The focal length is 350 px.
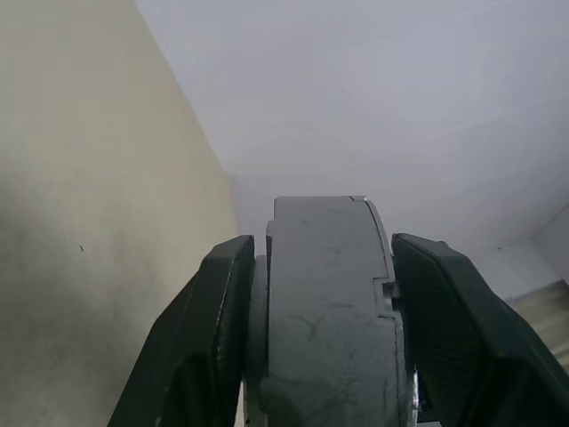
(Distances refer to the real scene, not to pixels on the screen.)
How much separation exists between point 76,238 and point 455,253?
17.3cm

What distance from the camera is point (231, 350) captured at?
0.220 feet

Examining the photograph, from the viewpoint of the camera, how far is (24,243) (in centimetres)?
13.7

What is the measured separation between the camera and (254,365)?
0.073m

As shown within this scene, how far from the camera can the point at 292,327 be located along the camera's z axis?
0.236 feet

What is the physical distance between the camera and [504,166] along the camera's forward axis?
0.887 metres

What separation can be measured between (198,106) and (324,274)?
54.4 cm

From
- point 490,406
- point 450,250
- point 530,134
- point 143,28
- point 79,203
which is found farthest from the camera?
point 530,134

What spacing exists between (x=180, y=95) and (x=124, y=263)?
38.9 cm

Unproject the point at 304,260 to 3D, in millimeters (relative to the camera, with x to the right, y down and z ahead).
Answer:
(5, 11, 85)

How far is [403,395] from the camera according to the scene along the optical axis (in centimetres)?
6.6

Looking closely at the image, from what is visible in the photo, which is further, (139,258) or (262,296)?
(139,258)

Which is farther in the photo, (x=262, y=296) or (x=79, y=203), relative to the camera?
(x=79, y=203)

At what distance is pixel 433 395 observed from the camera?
0.070 metres

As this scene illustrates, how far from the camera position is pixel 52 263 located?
0.488ft

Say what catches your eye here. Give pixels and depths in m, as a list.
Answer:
- motor housing [330,311]: 0.074 m

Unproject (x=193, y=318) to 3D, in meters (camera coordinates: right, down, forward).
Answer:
(-0.016, 0.019, 0.063)

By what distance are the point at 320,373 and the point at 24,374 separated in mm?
110
